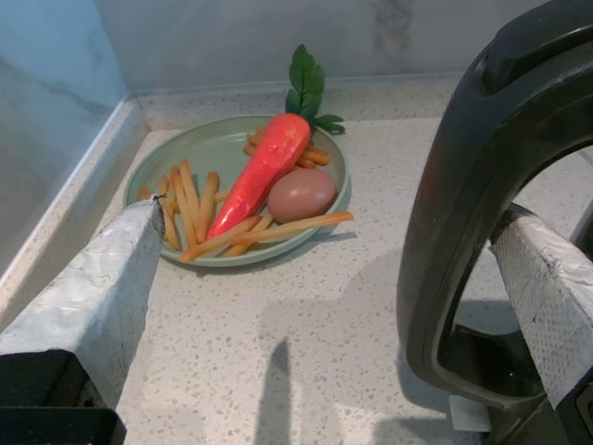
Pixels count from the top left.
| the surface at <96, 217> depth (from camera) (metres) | 0.39 |
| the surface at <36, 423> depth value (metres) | 0.07 |
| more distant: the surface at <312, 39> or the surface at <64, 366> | surface at <312, 39> |
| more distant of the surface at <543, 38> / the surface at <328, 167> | surface at <328, 167> |
